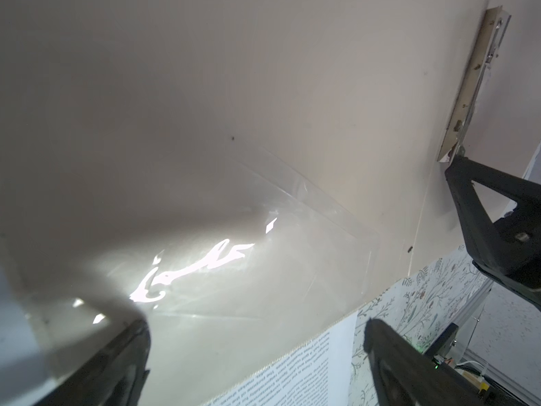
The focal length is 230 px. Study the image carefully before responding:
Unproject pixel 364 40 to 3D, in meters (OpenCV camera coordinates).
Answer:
(0.042, -0.068, 0.103)

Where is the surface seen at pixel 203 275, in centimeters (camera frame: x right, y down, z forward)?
(-3.0, 3.0, 9.9)

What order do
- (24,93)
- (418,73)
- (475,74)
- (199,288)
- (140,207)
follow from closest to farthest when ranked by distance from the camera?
1. (24,93)
2. (140,207)
3. (199,288)
4. (418,73)
5. (475,74)

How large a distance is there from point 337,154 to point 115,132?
0.313ft

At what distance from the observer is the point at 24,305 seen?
0.07m

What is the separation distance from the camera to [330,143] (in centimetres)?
11.3

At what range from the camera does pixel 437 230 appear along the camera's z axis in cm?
23.8

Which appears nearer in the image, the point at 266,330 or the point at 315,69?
the point at 315,69

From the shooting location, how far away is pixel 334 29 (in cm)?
9.4

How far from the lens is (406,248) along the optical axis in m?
0.21

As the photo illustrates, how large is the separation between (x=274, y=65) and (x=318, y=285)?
0.12 m

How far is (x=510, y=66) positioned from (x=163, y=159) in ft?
0.92

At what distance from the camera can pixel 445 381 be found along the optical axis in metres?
0.06

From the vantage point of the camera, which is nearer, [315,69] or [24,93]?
[24,93]

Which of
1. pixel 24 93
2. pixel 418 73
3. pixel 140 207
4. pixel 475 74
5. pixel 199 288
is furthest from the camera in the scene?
pixel 475 74

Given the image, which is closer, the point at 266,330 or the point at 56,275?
the point at 56,275

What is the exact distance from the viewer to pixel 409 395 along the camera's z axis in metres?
0.08

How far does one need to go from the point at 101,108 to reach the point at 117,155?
0.01m

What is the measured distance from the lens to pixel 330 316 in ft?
0.57

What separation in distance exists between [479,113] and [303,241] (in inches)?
7.41

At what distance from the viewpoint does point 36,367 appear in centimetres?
7.4

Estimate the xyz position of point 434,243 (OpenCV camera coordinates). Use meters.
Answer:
(0.171, 0.039, 0.248)

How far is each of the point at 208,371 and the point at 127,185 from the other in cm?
10.0
